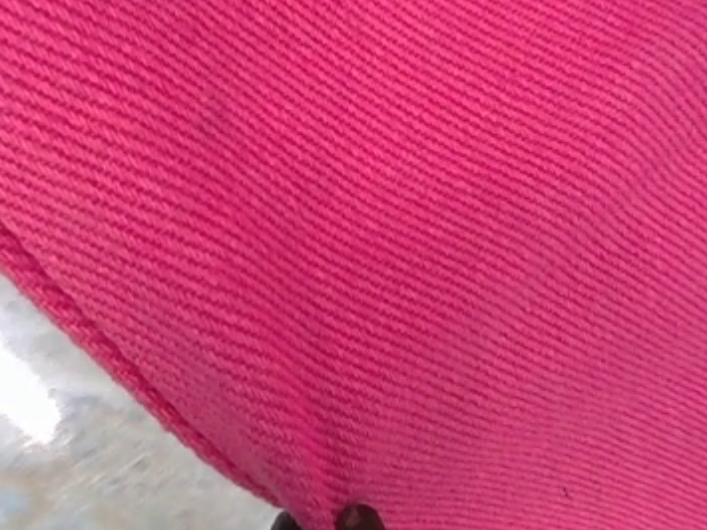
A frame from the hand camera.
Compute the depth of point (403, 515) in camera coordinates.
12.6 cm
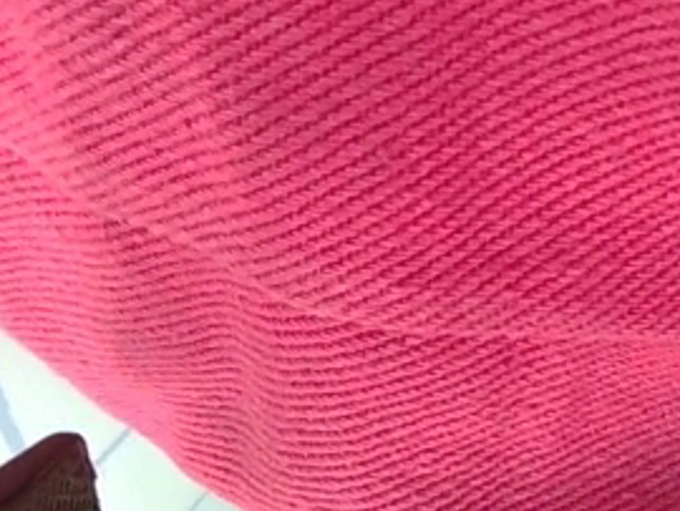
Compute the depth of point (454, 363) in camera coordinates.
9.3 cm
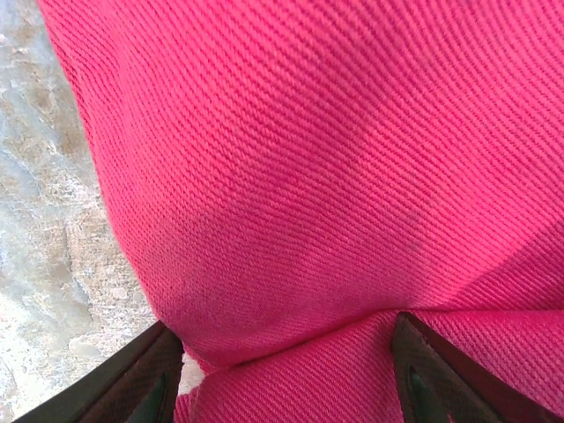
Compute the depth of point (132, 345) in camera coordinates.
7.4 cm
